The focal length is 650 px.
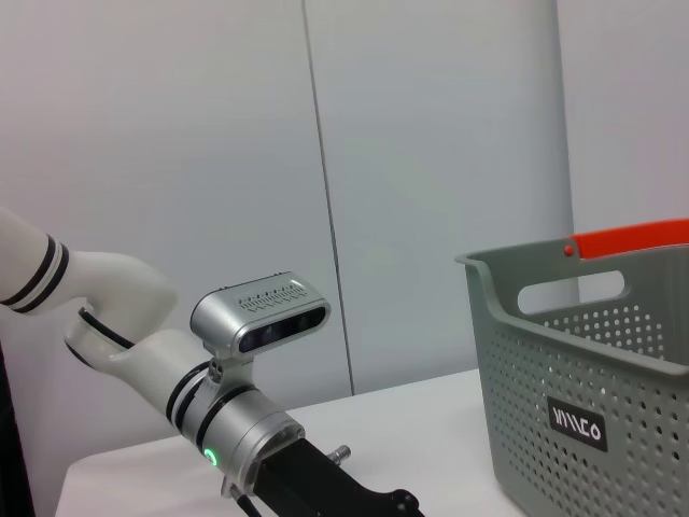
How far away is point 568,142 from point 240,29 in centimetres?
45.5

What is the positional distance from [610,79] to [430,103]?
22.0cm

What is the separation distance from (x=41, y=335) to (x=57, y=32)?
34.1cm

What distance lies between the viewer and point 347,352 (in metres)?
0.870

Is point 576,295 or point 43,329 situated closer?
point 43,329

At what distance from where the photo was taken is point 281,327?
446 mm

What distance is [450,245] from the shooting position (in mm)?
895

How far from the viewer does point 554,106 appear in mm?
909

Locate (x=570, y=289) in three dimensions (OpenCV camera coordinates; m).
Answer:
(0.316, 0.040, 0.944)

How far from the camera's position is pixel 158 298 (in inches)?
21.08

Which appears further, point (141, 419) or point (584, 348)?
point (141, 419)

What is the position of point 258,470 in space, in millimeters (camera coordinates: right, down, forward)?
(-61, 137, 432)

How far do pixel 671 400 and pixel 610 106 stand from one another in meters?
0.566

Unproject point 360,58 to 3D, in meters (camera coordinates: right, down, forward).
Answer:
(0.012, -0.257, 0.829)

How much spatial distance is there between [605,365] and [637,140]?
487 mm

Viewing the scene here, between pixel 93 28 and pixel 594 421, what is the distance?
26.17 inches

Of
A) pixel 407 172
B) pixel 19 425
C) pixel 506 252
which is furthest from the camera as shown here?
pixel 407 172

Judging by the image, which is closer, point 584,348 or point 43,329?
point 584,348

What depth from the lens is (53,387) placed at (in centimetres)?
76.3

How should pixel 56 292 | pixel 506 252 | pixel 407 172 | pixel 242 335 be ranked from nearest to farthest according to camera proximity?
pixel 242 335 → pixel 56 292 → pixel 506 252 → pixel 407 172

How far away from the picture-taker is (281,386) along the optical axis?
0.845 m

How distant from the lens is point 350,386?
34.41 inches

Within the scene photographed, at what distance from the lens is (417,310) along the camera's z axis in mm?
891
